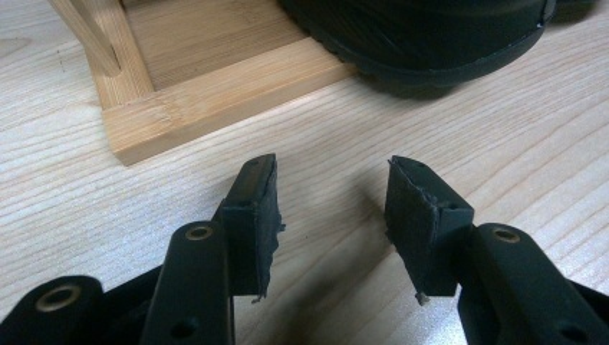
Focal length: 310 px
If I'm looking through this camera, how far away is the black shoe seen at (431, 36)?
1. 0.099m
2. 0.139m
1
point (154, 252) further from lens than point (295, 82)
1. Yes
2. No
2
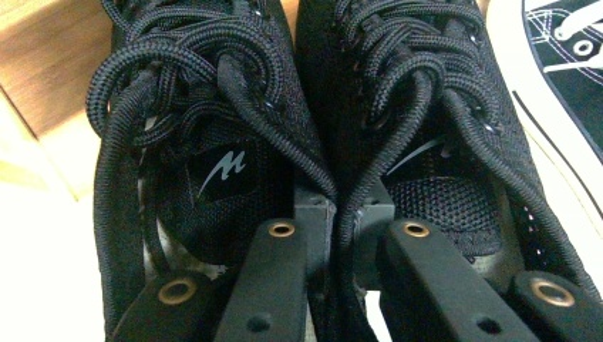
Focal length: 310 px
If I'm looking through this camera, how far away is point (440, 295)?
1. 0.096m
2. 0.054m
2
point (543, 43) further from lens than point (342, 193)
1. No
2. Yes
2
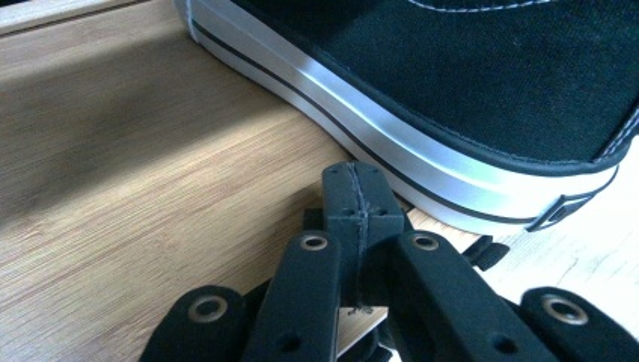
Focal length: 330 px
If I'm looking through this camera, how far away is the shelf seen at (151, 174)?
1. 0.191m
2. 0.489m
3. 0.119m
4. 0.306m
3
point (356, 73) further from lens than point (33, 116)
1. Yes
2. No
2
